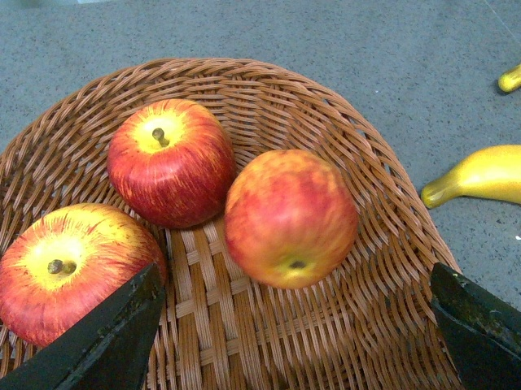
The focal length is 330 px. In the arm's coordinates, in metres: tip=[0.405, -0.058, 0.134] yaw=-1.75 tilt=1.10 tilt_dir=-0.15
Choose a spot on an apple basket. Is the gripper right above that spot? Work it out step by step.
Apple basket: pixel (359, 329)
Going straight down, the gripper lands at: (282, 332)
Offset right in the picture ~ 0.043 m
Offset up in the picture ~ 0.001 m
Picture right, in the arm's axes = (cos(yaw), sin(yaw)) = (cos(-1.75), sin(-1.75)) = (-0.178, -0.984)
Picture up, in the arm's axes = (-sin(yaw), cos(yaw)) = (0.984, -0.178)
Move = offset right * picture right + offset up * picture up = 0.043 * (-0.178, -0.984) + 0.001 * (0.984, -0.178) = (-0.007, -0.042) m
New position = tip + move = (0.405, -0.058) + (-0.007, -0.042) = (0.398, -0.100) m
Distance to move = sqrt((-0.007)**2 + (-0.042)**2) = 0.043 m
Lined up (within 0.02 m)? 0.043 >= 0.02, so no
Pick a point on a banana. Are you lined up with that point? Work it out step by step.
Banana: pixel (489, 174)
Going straight down, the gripper lands at: (282, 332)
Offset right in the picture ~ 0.143 m
Offset up in the picture ~ 0.098 m
Picture right, in the arm's axes = (cos(yaw), sin(yaw)) = (cos(-1.75), sin(-1.75)) = (-0.178, -0.984)
Picture up, in the arm's axes = (-sin(yaw), cos(yaw)) = (0.984, -0.178)
Move = offset right * picture right + offset up * picture up = 0.143 * (-0.178, -0.984) + 0.098 * (0.984, -0.178) = (0.071, -0.158) m
New position = tip + move = (0.405, -0.058) + (0.071, -0.158) = (0.476, -0.216) m
Distance to move = sqrt(0.071**2 + (-0.158)**2) = 0.173 m
Lined up (within 0.02 m)? 0.173 >= 0.02, so no
